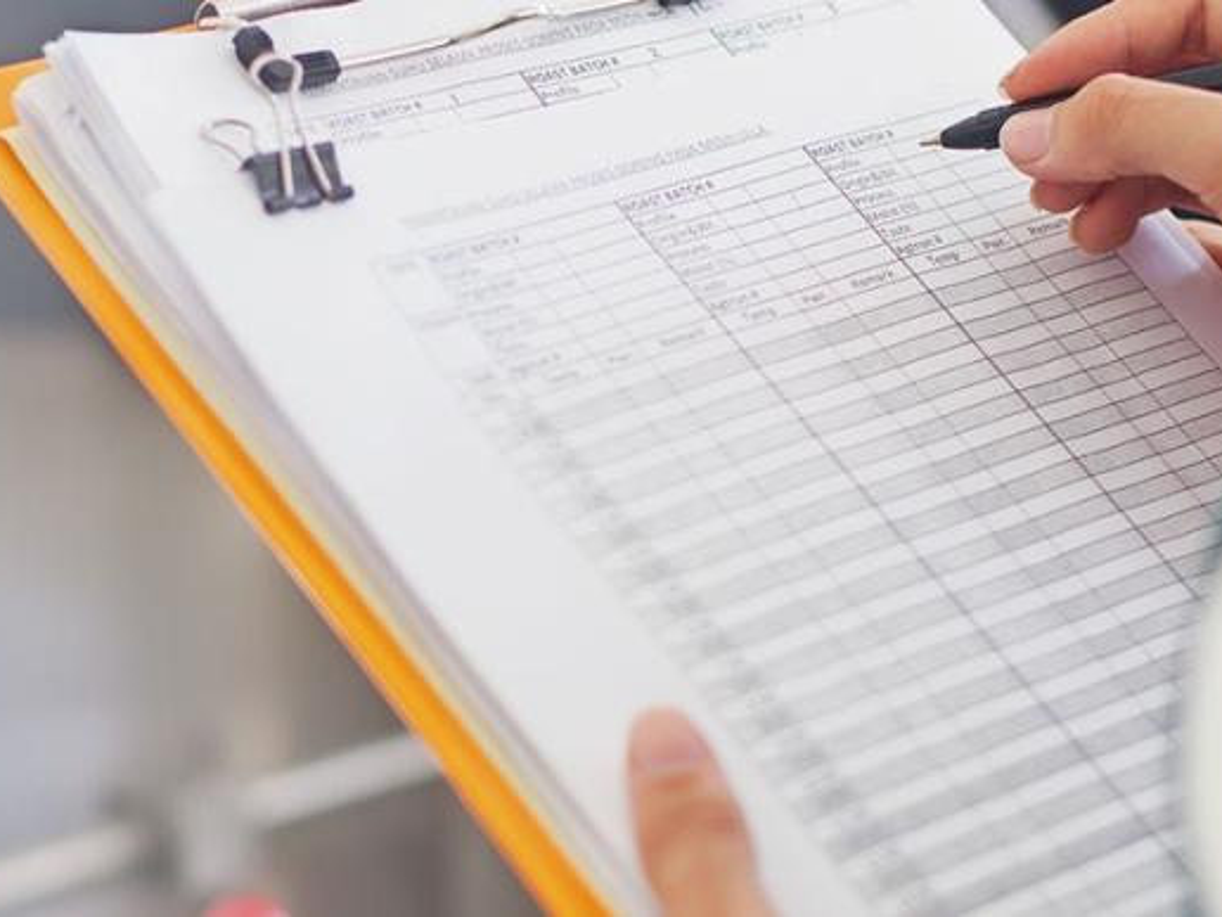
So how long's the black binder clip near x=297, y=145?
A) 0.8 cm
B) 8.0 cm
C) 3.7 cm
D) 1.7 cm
C
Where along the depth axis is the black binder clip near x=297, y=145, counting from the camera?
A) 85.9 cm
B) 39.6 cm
A
